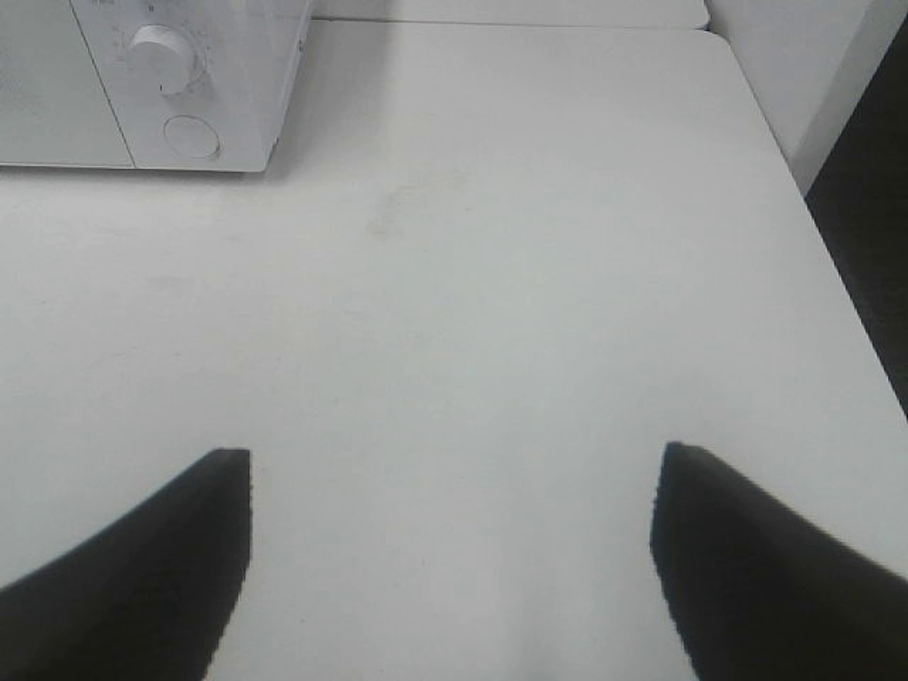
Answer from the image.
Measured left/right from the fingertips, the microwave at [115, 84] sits 20.8 centimetres left.
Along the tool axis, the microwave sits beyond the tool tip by 38.2 centimetres.
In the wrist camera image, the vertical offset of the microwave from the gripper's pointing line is 4.6 centimetres up.
